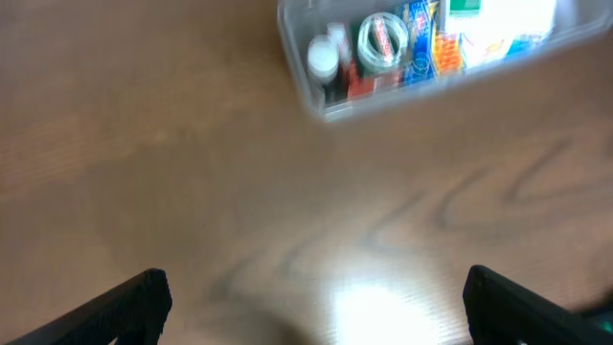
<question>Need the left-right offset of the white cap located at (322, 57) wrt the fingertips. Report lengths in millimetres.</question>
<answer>13 millimetres right.</answer>
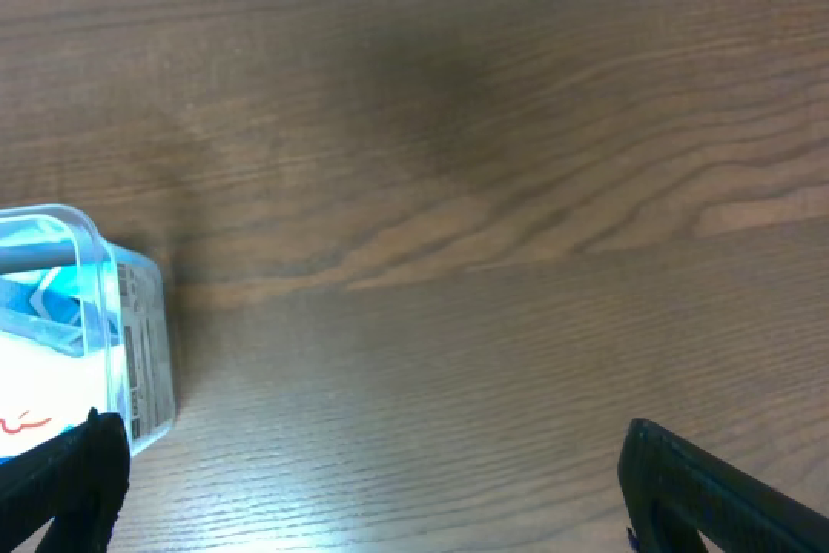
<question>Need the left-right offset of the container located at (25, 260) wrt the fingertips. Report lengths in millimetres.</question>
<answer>193 millimetres left.</answer>
